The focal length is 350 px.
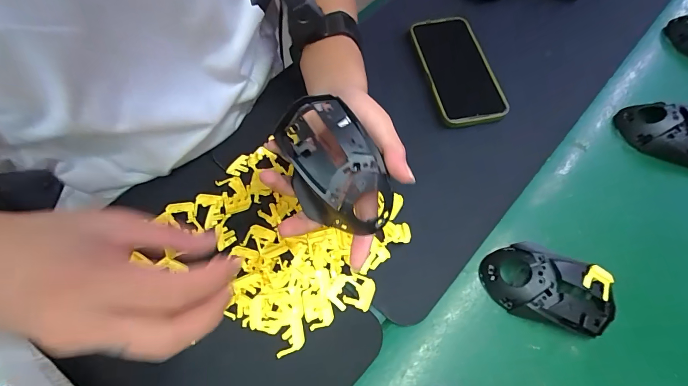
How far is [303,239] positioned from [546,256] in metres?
0.228

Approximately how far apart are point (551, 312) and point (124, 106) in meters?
0.398

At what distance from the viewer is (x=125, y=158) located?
13.96 inches

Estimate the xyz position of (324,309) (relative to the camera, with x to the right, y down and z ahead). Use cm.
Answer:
(-1.7, 10.5, 31.6)

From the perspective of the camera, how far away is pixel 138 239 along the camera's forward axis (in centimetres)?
20.2

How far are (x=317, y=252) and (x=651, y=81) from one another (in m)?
1.076

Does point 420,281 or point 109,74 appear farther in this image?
point 420,281

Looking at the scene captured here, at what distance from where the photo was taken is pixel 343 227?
0.283 m

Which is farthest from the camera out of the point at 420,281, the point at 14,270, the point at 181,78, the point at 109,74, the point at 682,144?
the point at 682,144

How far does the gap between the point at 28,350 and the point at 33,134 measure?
0.164m

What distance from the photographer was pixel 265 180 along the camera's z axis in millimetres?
260

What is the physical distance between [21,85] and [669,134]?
1.919 feet

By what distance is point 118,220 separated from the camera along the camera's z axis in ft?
0.692

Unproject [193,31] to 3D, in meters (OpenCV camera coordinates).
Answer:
(-0.120, -0.130, 0.281)

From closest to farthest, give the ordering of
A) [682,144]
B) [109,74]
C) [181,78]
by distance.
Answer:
[109,74] → [181,78] → [682,144]

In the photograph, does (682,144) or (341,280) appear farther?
(682,144)

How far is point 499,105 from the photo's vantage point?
1.353 ft

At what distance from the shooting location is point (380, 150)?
273mm

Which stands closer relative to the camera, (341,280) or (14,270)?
(14,270)

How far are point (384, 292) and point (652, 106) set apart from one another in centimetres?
37.5

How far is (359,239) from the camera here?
0.953 feet

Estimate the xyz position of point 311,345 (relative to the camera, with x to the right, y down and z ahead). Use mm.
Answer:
(-30, 140, 323)

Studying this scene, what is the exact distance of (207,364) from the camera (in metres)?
0.317
